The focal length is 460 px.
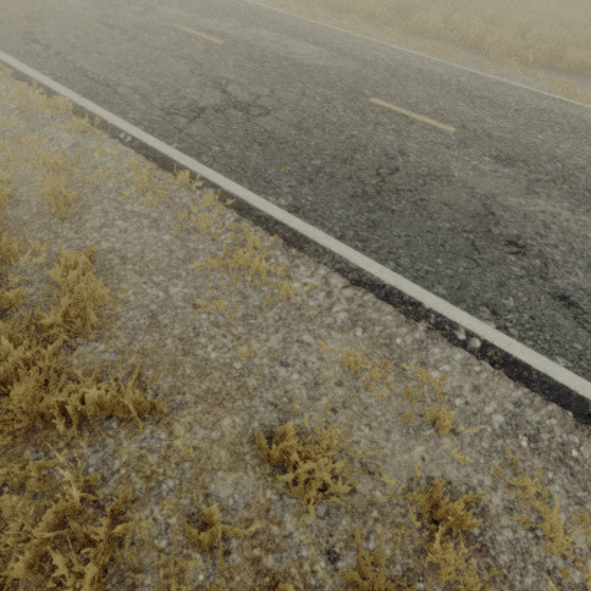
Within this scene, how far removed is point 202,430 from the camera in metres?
3.59

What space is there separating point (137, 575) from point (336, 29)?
458 inches

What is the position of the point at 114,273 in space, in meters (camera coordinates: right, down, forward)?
(-1.83, -0.23, 4.48)

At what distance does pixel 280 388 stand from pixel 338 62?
7.38 metres

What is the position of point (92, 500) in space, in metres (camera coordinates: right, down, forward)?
(-1.36, 1.34, 3.15)

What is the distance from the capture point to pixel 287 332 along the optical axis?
4.36 m

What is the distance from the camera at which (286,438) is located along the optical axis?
11.4 feet

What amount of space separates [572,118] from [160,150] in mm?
7288

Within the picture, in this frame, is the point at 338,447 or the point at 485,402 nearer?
the point at 338,447

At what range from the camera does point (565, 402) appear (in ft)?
14.0

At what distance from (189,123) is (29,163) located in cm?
227

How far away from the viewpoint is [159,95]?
6.87 meters

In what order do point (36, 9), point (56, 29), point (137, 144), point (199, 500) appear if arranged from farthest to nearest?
point (36, 9) > point (56, 29) > point (137, 144) > point (199, 500)

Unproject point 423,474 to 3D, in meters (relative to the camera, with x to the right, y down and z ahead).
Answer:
(0.89, 1.26, 3.70)

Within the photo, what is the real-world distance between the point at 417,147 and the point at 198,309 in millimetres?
4265

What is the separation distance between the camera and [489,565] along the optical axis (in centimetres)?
338

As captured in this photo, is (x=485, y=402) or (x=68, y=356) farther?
(x=485, y=402)

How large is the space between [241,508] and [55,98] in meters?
6.37

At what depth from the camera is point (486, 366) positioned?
4.42 m

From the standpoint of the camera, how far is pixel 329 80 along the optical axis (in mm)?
8094

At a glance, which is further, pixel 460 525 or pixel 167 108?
pixel 167 108

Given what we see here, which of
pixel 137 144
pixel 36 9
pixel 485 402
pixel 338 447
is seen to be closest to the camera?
pixel 338 447

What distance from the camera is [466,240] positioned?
540 cm
